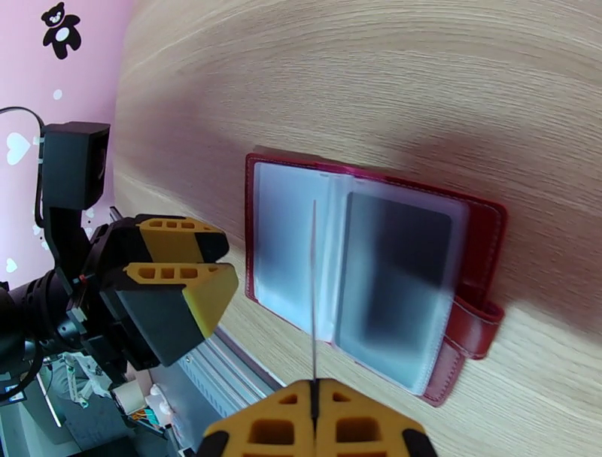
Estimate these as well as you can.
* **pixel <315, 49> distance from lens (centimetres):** 15.2
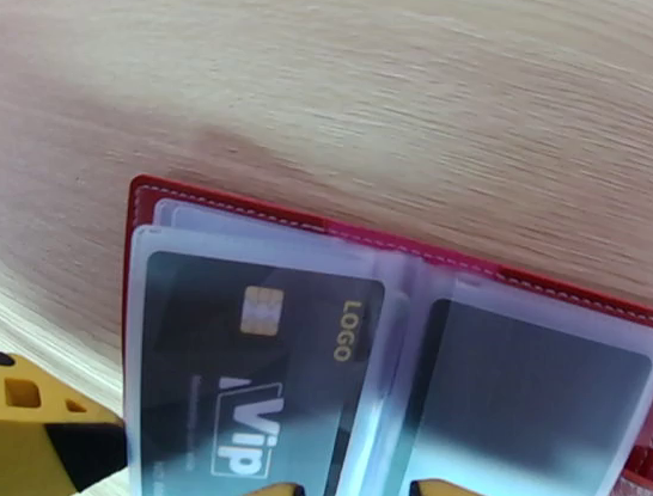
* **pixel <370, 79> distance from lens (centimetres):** 11.5
